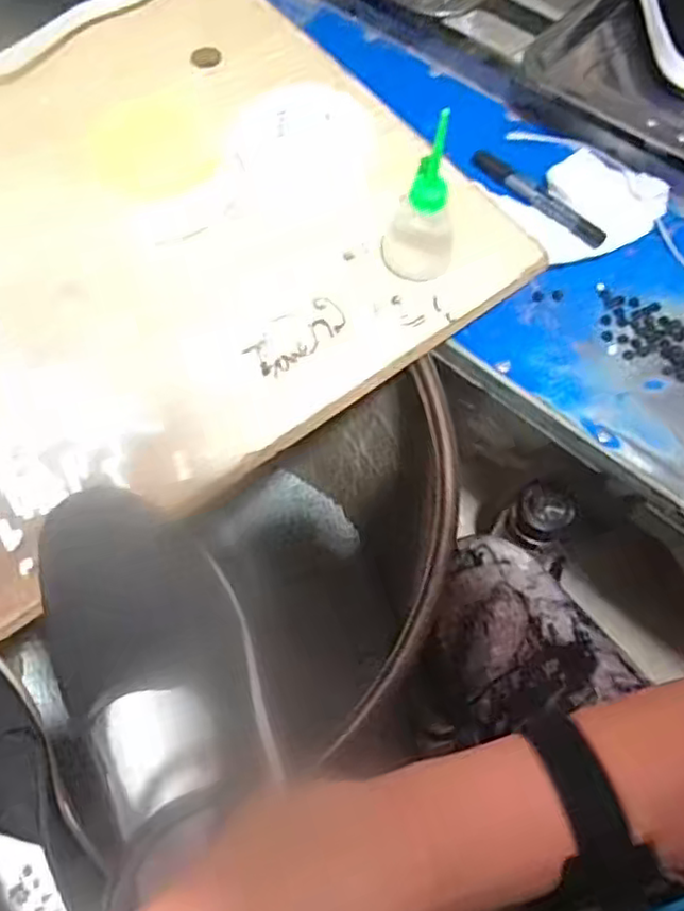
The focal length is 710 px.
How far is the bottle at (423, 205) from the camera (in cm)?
45.7
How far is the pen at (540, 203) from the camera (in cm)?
59.5
